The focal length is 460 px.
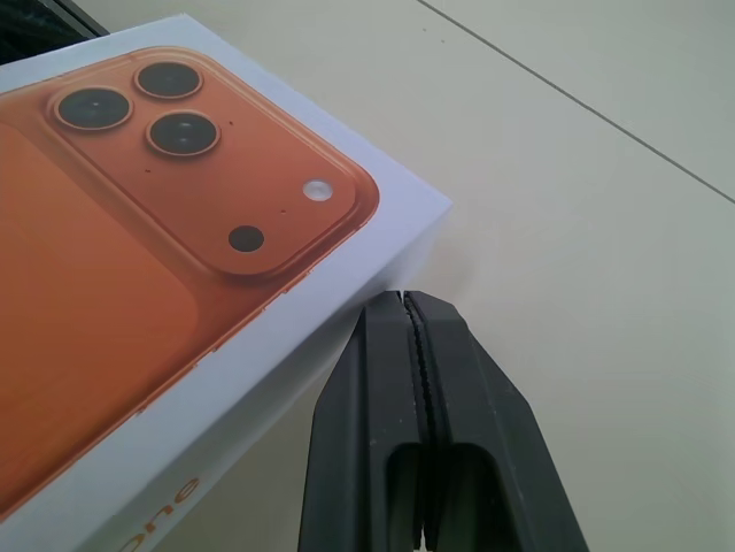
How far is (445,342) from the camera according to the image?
7.3 cm

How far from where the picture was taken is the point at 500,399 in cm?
6.4

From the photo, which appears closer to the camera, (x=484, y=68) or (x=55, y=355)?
(x=55, y=355)

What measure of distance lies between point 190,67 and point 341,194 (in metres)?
0.053

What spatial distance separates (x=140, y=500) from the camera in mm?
65

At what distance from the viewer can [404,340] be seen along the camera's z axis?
76 millimetres

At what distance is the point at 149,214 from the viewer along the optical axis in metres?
0.086

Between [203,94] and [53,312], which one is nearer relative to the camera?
[53,312]

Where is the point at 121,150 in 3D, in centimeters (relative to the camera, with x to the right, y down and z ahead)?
(-5.0, -2.6, 9.3)

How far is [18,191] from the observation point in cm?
8.3

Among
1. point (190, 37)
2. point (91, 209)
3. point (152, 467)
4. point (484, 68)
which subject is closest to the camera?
point (152, 467)

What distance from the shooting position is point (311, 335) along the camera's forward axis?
0.079 m

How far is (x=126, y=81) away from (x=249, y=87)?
0.090 ft

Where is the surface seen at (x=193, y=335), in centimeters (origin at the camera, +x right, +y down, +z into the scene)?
(-2.7, 1.0, 7.4)

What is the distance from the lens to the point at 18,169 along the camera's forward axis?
0.086m

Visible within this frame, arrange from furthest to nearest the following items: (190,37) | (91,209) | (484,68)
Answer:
(484,68) → (190,37) → (91,209)

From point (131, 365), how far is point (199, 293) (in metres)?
0.016

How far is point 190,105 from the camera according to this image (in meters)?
0.103

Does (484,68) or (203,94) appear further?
(484,68)

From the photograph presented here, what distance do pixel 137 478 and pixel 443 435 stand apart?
1.68 inches

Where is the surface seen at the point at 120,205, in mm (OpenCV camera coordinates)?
(-46, -13, 86)

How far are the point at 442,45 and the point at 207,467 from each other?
20.0cm
